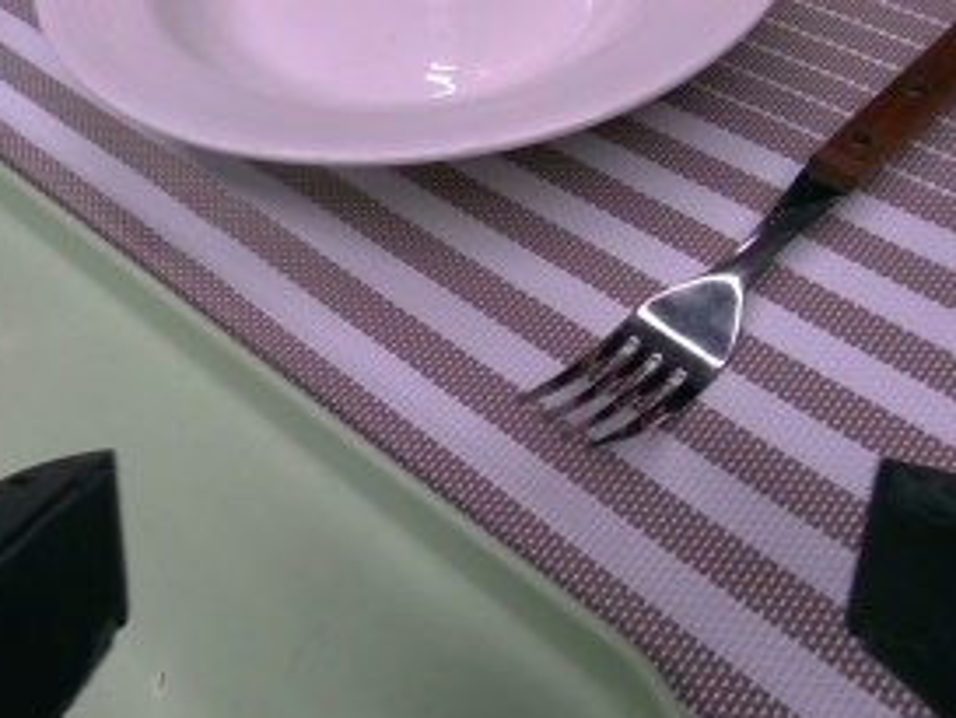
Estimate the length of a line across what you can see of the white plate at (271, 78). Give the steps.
True size ≈ 14.1 cm
Opposite edges: (82, 82), (681, 82)
Size in pixels = 681 − 82 = 599 px
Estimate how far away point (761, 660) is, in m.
0.141
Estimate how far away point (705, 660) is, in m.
0.142
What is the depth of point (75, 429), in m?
0.177
